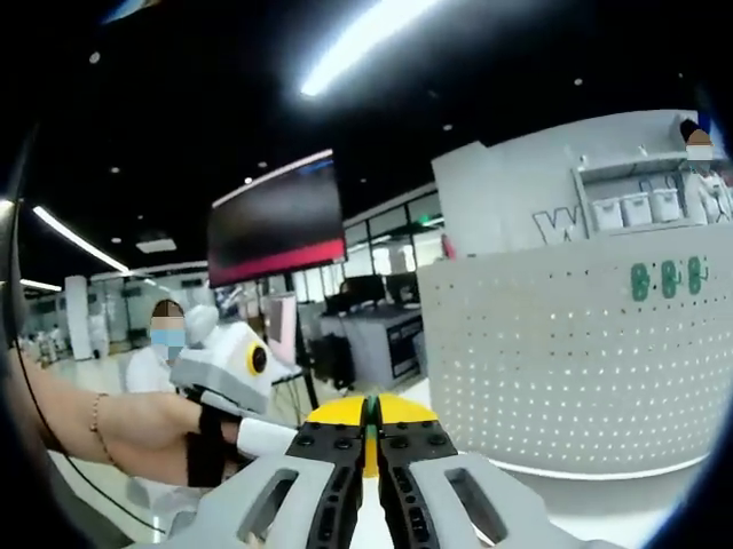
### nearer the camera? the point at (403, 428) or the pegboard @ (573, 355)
the point at (403, 428)

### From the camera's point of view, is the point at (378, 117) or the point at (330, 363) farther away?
the point at (330, 363)

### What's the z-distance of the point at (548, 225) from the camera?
2.07 meters

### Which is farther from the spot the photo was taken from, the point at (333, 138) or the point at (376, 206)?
the point at (376, 206)

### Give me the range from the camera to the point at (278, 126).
1.93 meters

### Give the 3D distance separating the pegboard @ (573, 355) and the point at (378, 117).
2.60 meters

